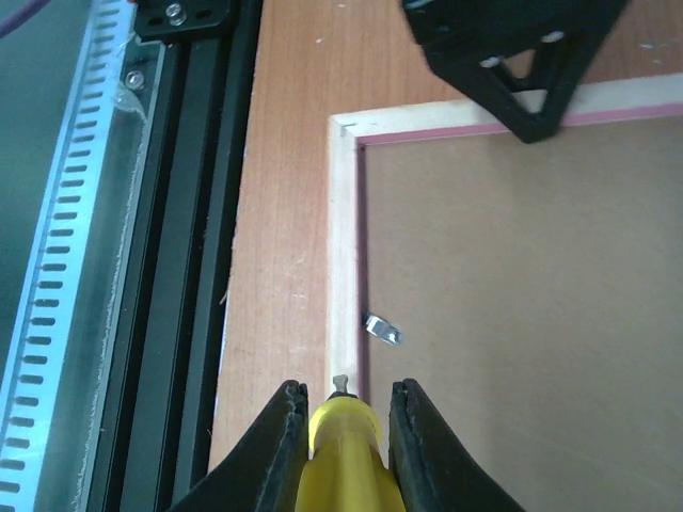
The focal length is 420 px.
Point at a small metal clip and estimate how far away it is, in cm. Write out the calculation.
Position in the image: (378, 325)
Opposite edges: (365, 320), (401, 340)
Span in the image = sqrt((401 - 365)^2 + (340 - 320)^2) = 41 px
Physical span ≈ 2.0 cm
Depth = focal length * physical span / span in the image = 420 * 2.0 / 41 = 20.5 cm
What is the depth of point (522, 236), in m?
0.199
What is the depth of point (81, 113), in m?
0.281
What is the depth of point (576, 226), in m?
0.194
